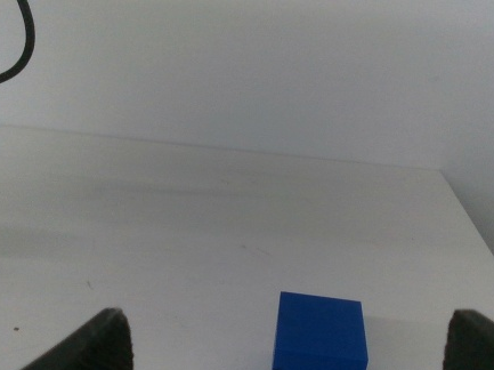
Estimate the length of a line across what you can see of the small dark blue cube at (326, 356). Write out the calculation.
True size ≈ 4.7 cm
Edges: (274, 351), (367, 361)
Apparent size = √((367 − 274)² + (361 − 351)²) = 94 px
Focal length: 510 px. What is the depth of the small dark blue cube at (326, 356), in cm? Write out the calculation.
Distance = focal length × true size ÷ apparent size = 510 × 4.7 ÷ 94 = 25.5 cm
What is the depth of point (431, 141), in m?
0.64
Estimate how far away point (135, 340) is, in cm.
33.2
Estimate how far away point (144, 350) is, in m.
0.33
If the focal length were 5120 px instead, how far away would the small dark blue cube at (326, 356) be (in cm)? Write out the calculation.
Distance = focal length × true size ÷ apparent size = 5120 × 4.7 ÷ 94 = 256.0 cm
